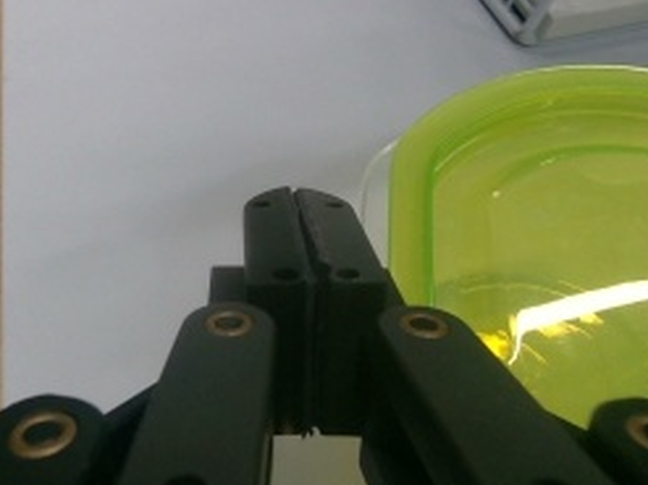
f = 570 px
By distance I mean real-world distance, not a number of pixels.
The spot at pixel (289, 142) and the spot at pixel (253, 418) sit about 0.135 m from each other.
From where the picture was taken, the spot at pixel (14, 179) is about 0.164 m away.
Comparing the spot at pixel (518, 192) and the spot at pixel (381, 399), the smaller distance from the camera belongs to the spot at pixel (381, 399).
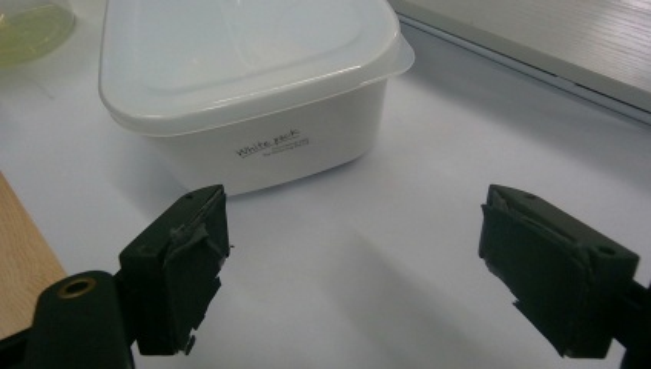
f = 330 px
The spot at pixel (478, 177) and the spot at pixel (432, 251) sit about 0.047 m from each other.
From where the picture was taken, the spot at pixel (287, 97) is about 0.113 m away.
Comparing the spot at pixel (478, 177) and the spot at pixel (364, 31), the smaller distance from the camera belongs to the spot at pixel (364, 31).
